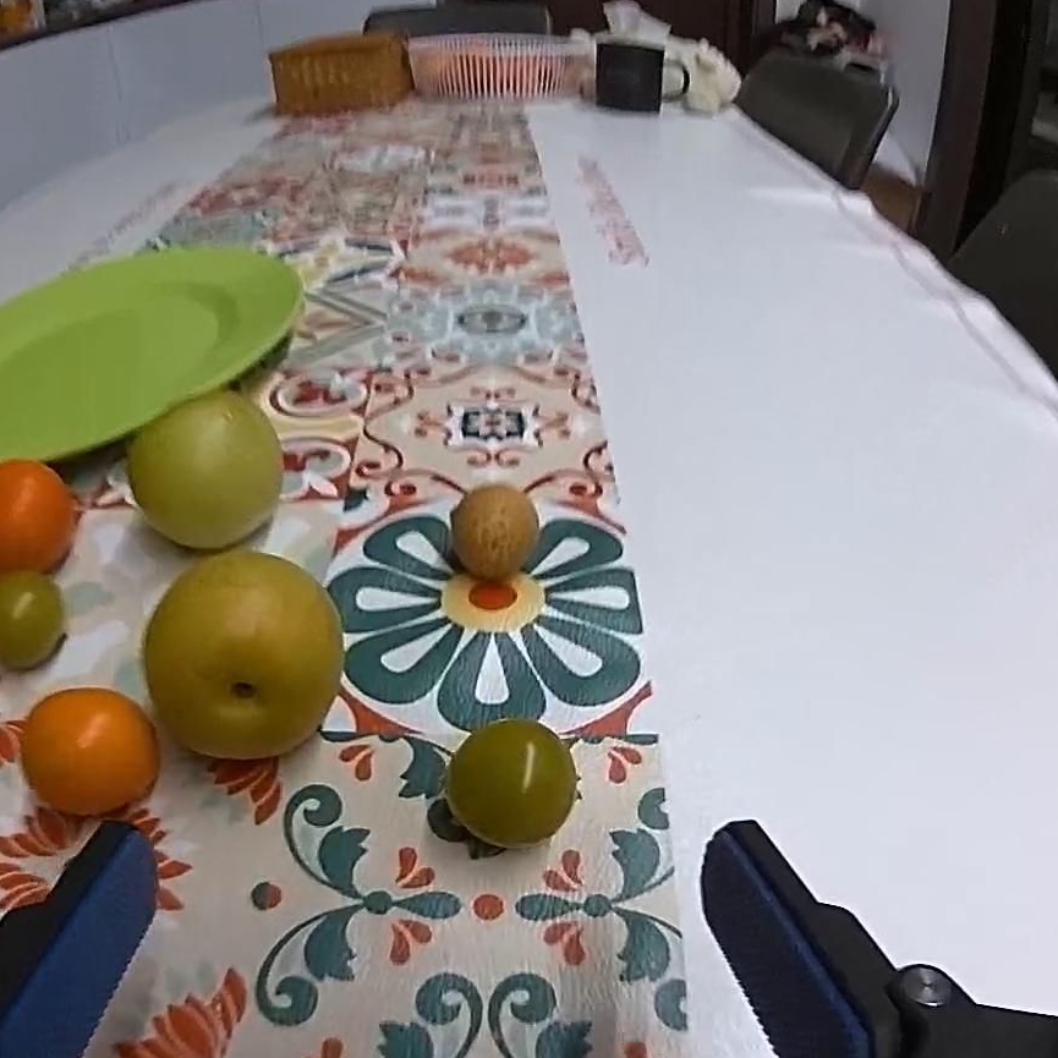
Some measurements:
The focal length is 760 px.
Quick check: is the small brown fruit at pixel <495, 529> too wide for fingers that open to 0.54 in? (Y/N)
Y
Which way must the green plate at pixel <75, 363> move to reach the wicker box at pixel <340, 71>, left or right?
right
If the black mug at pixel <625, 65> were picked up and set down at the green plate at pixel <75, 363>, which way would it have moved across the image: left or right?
left
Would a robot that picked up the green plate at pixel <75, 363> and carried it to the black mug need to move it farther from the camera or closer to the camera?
farther
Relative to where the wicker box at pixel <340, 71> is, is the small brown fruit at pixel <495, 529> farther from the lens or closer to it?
closer
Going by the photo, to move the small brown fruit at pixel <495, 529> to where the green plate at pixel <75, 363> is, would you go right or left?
left
